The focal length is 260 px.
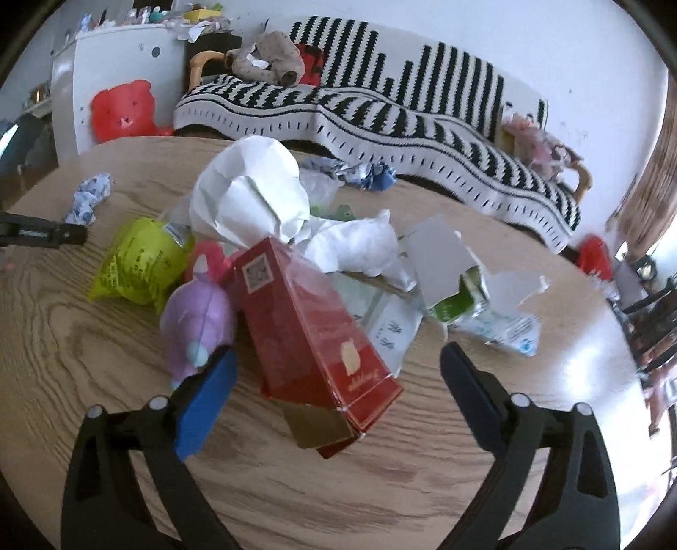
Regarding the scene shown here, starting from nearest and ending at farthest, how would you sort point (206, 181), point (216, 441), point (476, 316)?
1. point (216, 441)
2. point (206, 181)
3. point (476, 316)

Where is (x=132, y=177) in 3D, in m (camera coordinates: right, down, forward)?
(-0.279, -0.134, 0.246)

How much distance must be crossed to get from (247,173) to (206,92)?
3.127ft

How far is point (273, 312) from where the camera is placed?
94 millimetres

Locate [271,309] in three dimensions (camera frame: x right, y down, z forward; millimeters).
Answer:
(-26, 12, 95)

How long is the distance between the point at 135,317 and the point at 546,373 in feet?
1.071

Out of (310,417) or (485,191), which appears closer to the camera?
(310,417)

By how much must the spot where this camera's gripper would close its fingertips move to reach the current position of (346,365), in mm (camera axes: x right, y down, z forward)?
(1, -4, -37)

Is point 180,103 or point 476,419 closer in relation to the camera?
point 476,419

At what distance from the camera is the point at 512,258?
0.284 m

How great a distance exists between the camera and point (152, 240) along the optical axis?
0.413 feet

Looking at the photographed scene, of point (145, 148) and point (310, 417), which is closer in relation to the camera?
point (310, 417)

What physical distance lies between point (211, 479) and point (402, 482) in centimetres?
9.5

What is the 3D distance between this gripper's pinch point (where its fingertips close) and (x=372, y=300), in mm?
49

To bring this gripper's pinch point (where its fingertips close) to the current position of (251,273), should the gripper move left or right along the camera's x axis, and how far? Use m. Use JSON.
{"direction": "left", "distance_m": 0.038}

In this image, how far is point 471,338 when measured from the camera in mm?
179

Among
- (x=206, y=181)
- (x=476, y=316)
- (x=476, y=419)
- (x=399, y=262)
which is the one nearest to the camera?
(x=476, y=419)

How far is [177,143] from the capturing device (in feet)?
1.117

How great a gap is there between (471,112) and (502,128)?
6.64 inches

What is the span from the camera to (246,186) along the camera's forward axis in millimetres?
123

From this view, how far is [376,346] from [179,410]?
10.8 cm

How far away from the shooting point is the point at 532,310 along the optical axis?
0.221m

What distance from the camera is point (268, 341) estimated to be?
91 mm

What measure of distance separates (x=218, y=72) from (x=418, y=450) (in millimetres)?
1342

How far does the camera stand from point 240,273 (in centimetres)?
10.5

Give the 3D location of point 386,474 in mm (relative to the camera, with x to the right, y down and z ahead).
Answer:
(24, 101, 103)

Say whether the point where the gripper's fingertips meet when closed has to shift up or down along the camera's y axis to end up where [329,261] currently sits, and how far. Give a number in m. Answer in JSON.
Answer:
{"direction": "up", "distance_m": 0.047}
